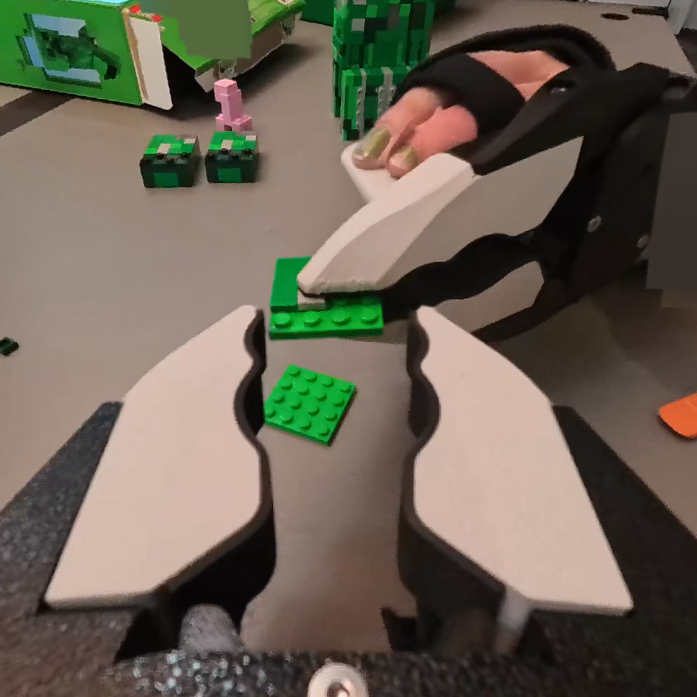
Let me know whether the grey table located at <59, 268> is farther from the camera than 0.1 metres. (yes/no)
yes
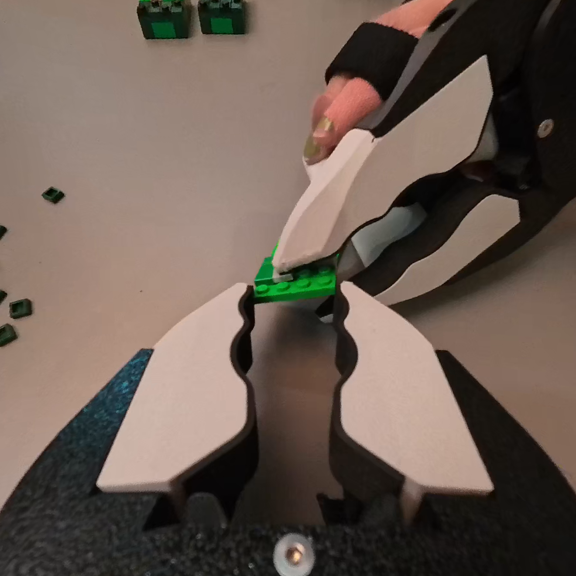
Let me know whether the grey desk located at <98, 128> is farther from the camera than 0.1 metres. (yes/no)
yes
